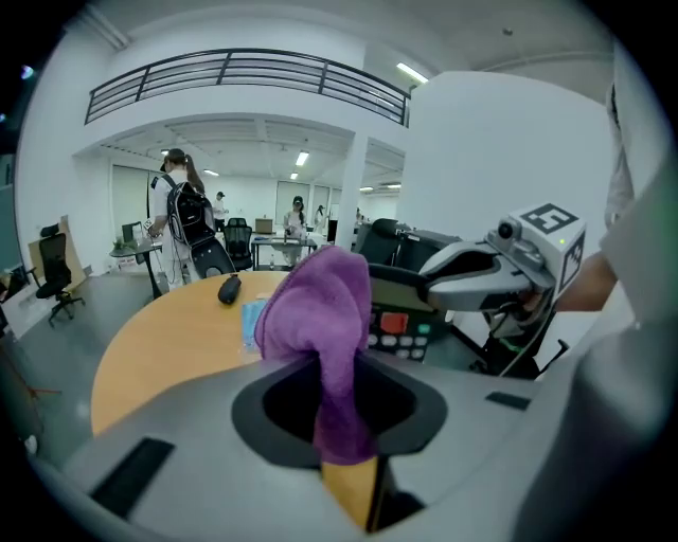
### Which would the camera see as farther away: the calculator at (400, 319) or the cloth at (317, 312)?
The calculator, by depth.

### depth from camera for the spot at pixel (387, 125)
It's 1.907 m away.

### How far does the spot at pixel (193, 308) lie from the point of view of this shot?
About 0.456 m from the camera.

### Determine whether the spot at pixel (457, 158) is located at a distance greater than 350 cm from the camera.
no

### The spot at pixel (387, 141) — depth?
Estimated at 2.029 m.

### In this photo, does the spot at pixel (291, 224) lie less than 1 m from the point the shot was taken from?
no

